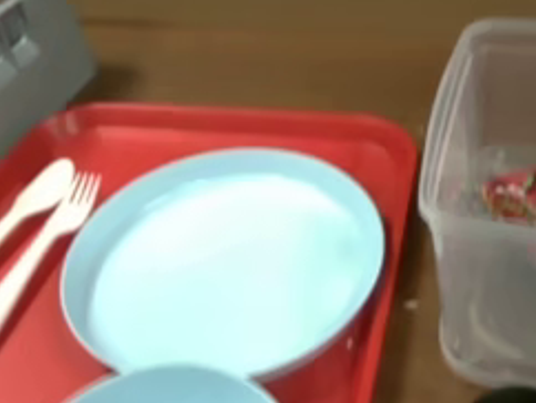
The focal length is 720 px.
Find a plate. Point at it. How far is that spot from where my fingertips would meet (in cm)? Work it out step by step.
Where the fingertips would meet: at (306, 381), depth ≈ 9.5 cm
Plate: at (222, 264), depth ≈ 42.3 cm
Forward = object depth - fingertip depth = 42.3 - 9.5 = 32.8 cm
Right of the fingertips ≈ -5.0 cm
Down from the fingertips ≈ 5.2 cm
Straight-line distance = √(forward² + right² + down²) = √(32.8² + (-5.0)² + 5.2²) = 33.6 cm
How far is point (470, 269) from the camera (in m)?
0.307
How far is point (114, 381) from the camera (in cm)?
30.6
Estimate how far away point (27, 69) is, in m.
0.553
